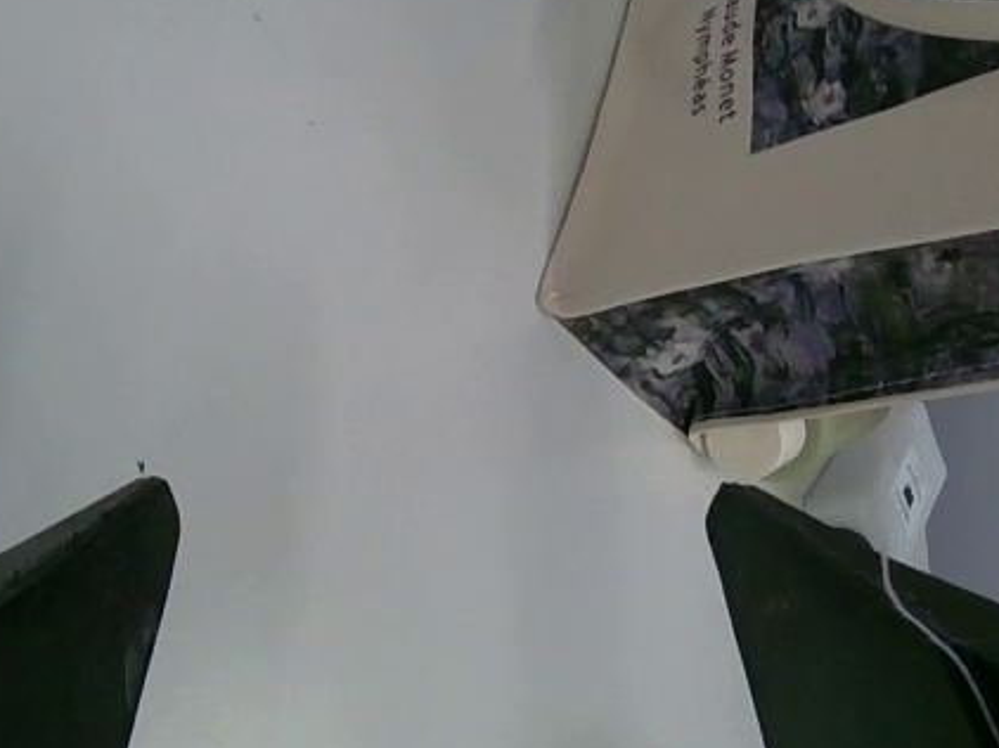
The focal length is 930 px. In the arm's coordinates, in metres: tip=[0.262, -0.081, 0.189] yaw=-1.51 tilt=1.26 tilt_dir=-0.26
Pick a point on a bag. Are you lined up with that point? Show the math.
Bag: at (836, 119)
Spot straight below the gripper: (26, 562)
Gap right in the image ≈ 0.271 m
Gap up in the image ≈ 0.203 m
Image right, in the arm's axes = (cos(yaw), sin(yaw)) = (cos(-1.51), sin(-1.51)) = (0.061, -0.998)
Image up, in the arm's axes = (-sin(yaw), cos(yaw)) = (0.998, 0.061)
Move = gap right × image right + gap up × image up = 0.271 × (0.061, -0.998) + 0.203 × (0.998, 0.061) = (0.219, -0.258) m
Goal = tip + move = (0.262, -0.081) + (0.219, -0.258) = (0.481, -0.339) m
Length of the move = √(0.219² + (-0.258)²) = 0.338 m
Lined up (within 0.02 m)? 0.338 ≥ 0.02, so no
